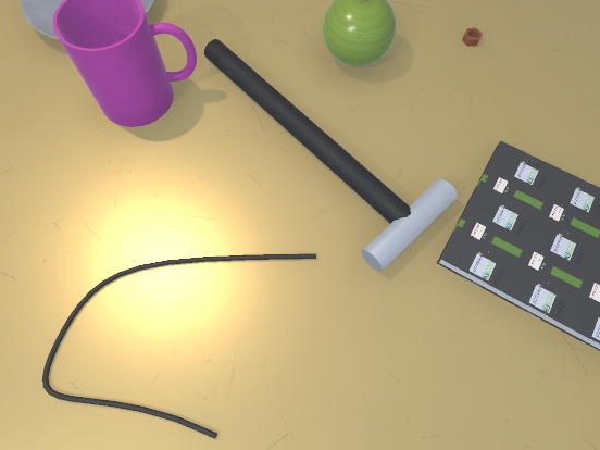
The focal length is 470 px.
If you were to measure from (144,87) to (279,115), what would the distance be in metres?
0.139

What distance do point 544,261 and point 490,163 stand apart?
112mm

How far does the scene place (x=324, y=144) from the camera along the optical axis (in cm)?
48.2

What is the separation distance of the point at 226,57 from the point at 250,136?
95 millimetres

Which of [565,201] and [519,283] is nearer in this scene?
[519,283]

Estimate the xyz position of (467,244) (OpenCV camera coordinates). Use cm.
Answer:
(16.0, 1.8, 45.1)

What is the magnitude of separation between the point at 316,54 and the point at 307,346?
339mm

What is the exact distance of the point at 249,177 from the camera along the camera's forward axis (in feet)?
1.623

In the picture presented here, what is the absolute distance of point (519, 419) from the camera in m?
0.402

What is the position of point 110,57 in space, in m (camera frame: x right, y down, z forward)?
(-0.170, -0.150, 0.425)

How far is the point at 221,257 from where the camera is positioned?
1.491 ft

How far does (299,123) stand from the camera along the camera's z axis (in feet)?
1.615

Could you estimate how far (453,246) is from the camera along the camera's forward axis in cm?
45.0

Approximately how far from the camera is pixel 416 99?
1.760 feet

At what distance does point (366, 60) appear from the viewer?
51.8 centimetres

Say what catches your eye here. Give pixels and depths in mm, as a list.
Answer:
- hammer [341, 163]: 474 mm
- mug [125, 64]: 440 mm

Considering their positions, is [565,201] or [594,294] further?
[565,201]
